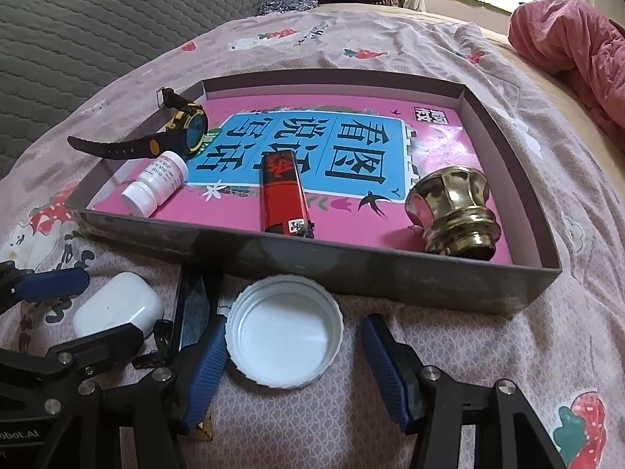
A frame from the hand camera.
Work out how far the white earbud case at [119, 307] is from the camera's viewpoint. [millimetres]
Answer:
123 mm
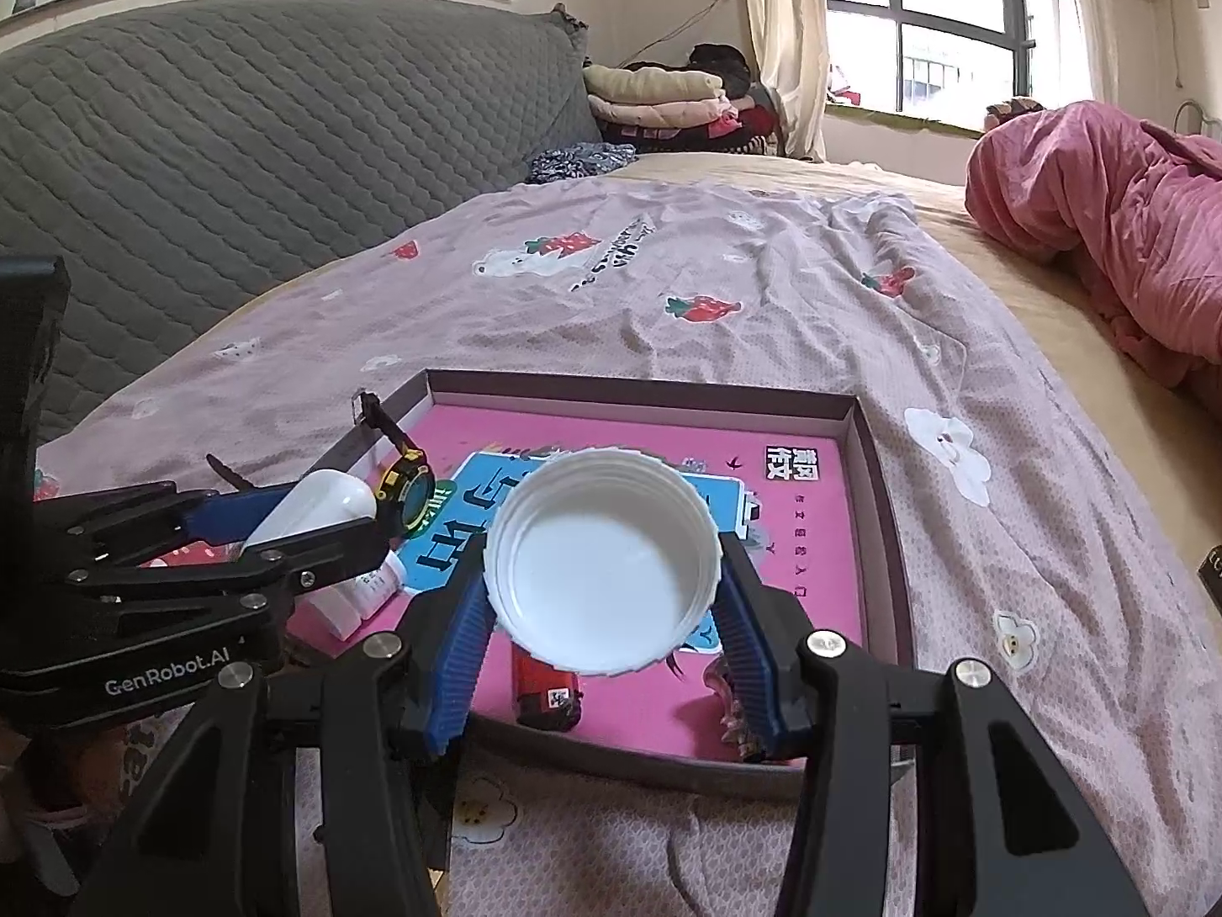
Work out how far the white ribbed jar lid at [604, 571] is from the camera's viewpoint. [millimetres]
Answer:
110 mm
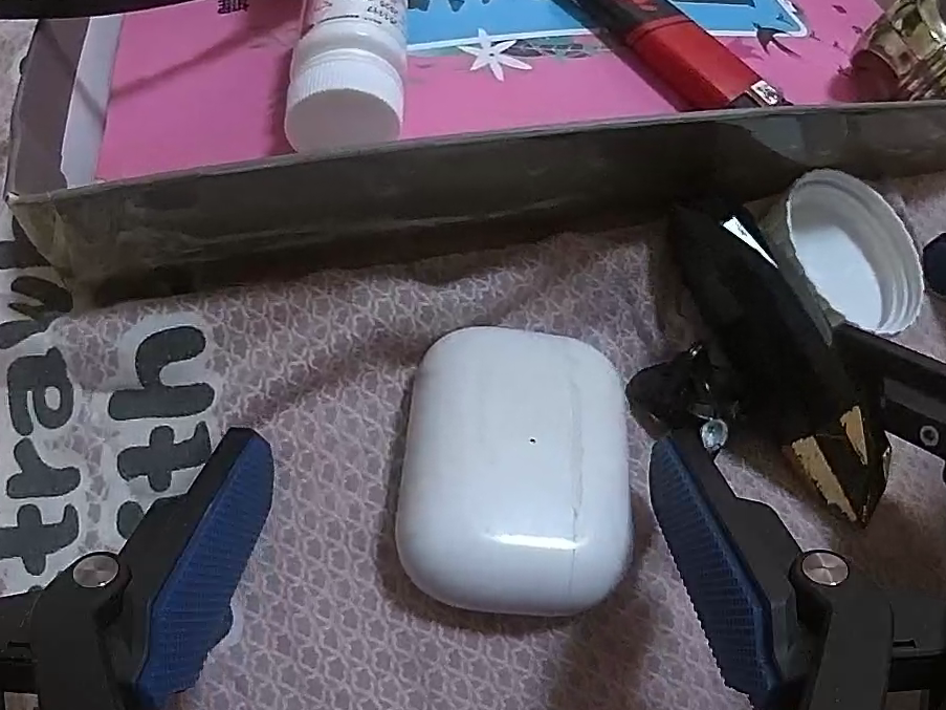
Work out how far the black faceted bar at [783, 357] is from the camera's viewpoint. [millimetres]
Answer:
126 mm
